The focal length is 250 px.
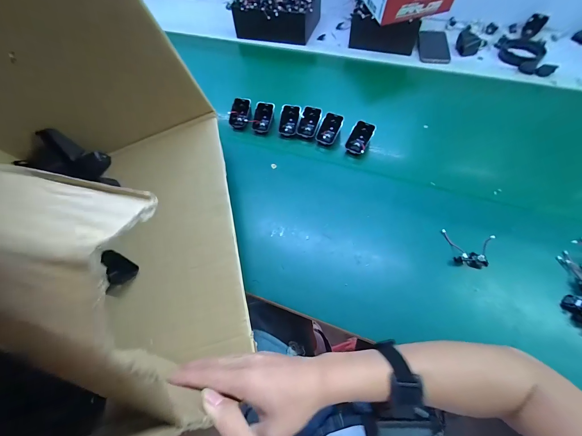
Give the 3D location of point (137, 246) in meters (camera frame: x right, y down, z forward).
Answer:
(-0.281, 0.053, 0.464)

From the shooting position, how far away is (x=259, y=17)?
0.758 m

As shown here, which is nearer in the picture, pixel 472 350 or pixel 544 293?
pixel 472 350

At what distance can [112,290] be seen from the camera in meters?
0.413

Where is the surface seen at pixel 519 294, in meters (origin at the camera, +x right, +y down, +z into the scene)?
(0.360, 0.120, 0.400)

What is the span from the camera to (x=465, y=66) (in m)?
0.683

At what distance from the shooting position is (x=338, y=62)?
2.824 ft

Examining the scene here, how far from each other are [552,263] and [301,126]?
517mm

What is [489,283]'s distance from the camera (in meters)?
0.418

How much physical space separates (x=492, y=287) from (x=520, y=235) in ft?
0.349

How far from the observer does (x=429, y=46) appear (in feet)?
2.408

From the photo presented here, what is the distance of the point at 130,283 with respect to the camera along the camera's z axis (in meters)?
0.426

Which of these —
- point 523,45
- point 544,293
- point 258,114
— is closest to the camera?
point 544,293

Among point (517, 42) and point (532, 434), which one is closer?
point (532, 434)

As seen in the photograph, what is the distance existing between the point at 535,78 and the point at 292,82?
69.1 centimetres

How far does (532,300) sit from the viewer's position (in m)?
0.391

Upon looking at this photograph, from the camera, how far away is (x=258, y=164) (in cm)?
63.7

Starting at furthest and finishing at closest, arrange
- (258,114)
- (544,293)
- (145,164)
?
1. (258,114)
2. (145,164)
3. (544,293)

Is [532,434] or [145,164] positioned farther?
[145,164]

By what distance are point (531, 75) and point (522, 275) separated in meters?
0.574

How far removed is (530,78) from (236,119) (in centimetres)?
74.8

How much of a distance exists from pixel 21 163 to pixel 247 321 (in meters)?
0.547

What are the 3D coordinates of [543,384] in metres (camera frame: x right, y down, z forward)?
(0.253, 0.167, 0.254)
